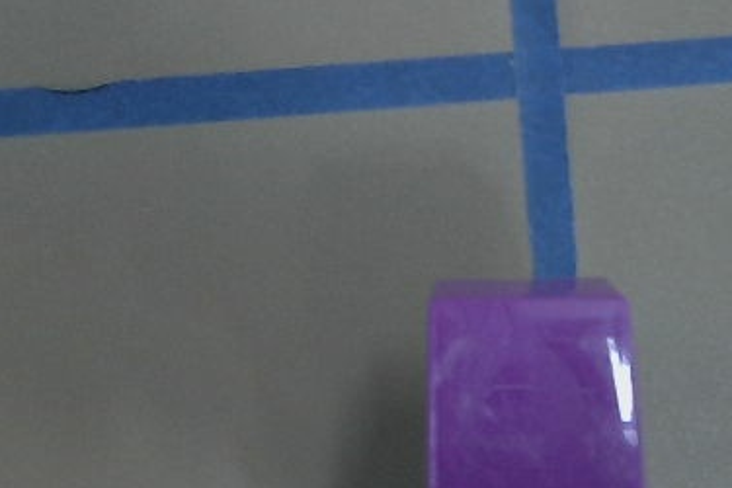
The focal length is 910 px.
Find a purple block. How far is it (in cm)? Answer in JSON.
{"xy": [533, 473], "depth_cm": 13.1}
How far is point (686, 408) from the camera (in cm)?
19.4
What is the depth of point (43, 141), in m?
0.186
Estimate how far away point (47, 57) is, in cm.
18.6
